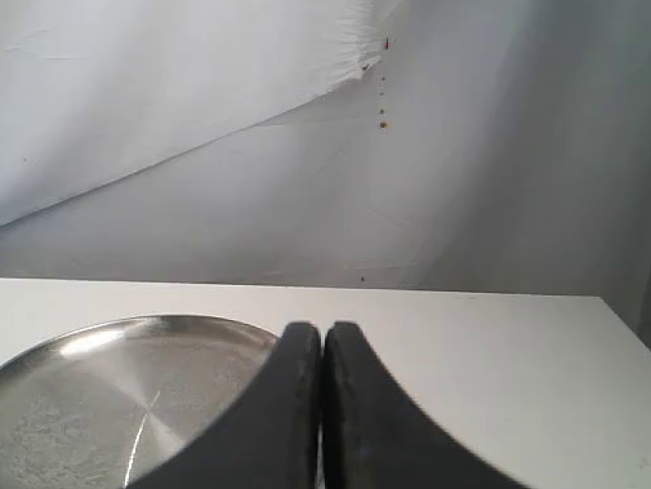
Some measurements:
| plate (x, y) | 84,410 |
